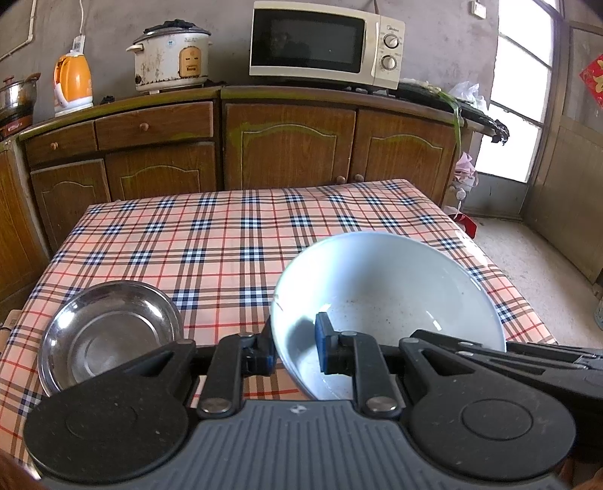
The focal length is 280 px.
I want to know how far point (382, 384) is from the camera. (in millimetres)
Approximately 68 millimeters
I want to know how far point (373, 48) is from the camera. (in millimetres)
Approximately 648 millimeters
I want to know how far point (262, 320) is from the camera. (in millimetres)
Approximately 360 millimeters
I want to know how far point (314, 209) is from the camera. (in millimetres)
Approximately 606 millimeters
I want to know how far point (260, 51) is from the camera. (in millimetres)
Approximately 642 millimeters
